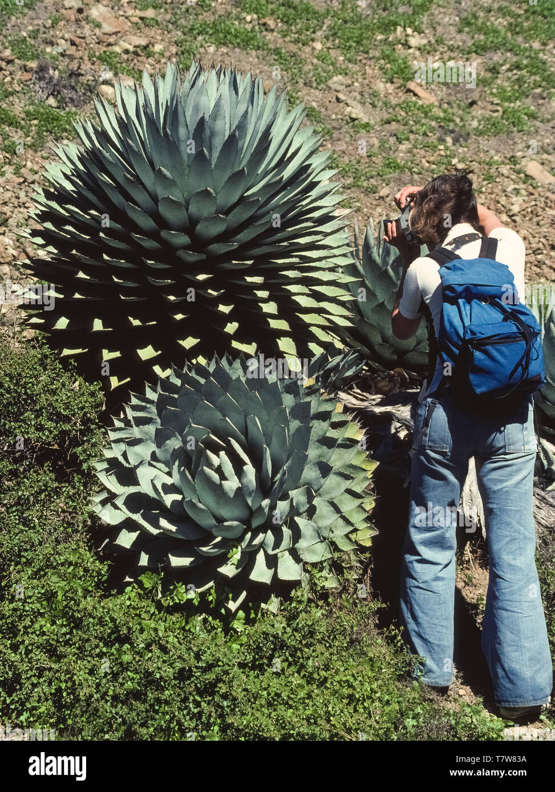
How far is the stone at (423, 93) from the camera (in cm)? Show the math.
Endpoints: (406, 83), (437, 103)
True size ≈ 38.3 cm
Apparent size = √((437 - 406)² + (103 - 83)²) = 37 px
Focal length ≈ 670 px
Depth = focal length × true size / apparent size = 670 × 38.3 / 37 = 693.5 cm
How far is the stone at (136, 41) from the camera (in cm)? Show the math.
Endpoints: (121, 38), (148, 44)
True size ≈ 28.2 cm
Apparent size = √((148 - 121)² + (44 - 38)²) = 28 px
Depth = focal length × true size / apparent size = 670 × 28.2 / 28 = 674.8 cm
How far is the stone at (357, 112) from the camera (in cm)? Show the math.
Endpoints: (345, 113), (366, 113)
True size ≈ 20.7 cm
Apparent size = 366 - 345 = 21 px
Depth = focal length × true size / apparent size = 670 × 20.7 / 21 = 660.4 cm
